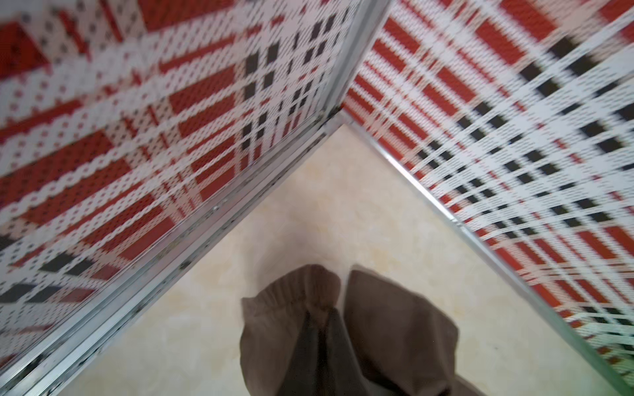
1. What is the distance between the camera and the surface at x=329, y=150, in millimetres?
436 millimetres
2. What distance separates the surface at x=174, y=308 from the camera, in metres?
0.268 metres
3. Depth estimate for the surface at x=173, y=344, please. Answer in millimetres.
255 millimetres
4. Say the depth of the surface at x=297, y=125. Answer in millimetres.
485 millimetres
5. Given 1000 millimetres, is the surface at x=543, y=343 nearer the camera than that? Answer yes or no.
Yes
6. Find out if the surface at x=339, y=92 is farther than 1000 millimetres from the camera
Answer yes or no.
No
